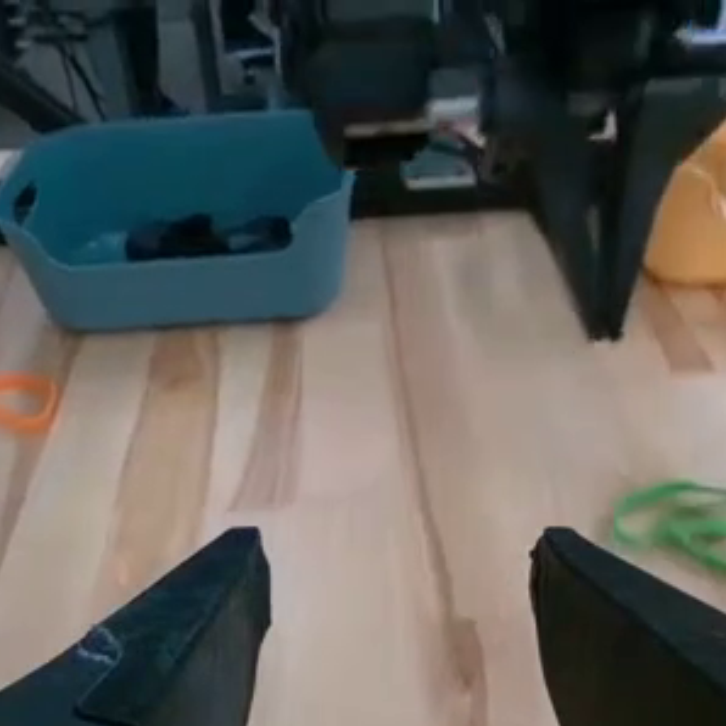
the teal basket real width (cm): 19
